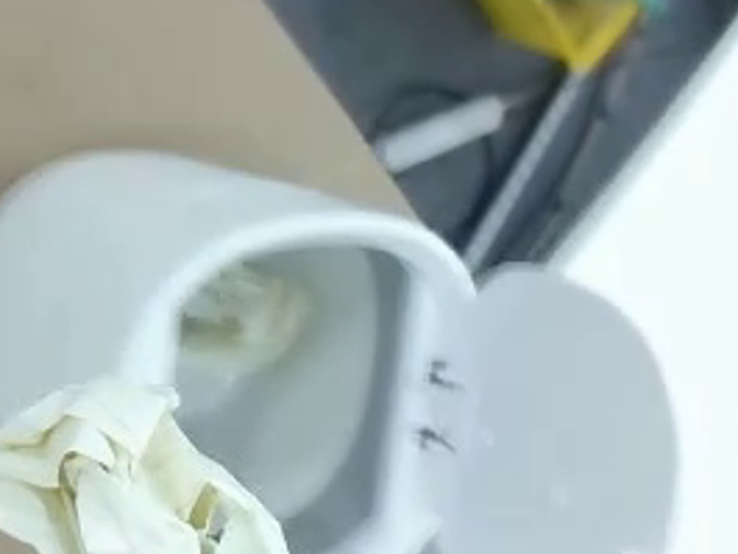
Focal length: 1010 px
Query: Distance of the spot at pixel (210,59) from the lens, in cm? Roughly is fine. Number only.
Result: 40
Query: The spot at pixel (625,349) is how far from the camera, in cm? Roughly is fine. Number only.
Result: 25
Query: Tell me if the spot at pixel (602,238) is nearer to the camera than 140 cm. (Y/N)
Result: Y
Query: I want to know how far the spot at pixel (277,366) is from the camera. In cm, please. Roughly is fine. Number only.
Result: 40
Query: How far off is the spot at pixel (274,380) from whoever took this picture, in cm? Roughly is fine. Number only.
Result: 40
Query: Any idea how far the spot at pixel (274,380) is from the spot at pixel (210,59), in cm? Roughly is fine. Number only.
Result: 13
